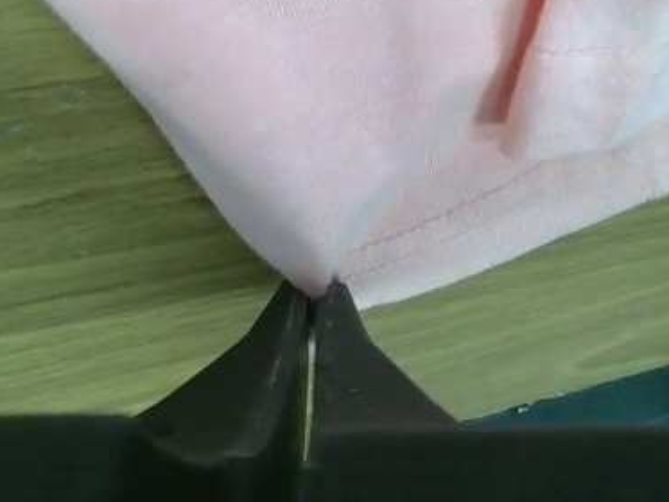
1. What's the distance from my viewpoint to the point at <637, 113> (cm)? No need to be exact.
13 centimetres
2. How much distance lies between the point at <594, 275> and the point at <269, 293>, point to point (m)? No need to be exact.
0.09 metres
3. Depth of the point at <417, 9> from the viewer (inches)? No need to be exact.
4 inches
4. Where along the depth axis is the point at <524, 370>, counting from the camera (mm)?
218 millimetres
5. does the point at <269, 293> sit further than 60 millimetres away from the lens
yep
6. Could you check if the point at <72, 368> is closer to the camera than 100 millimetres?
nope
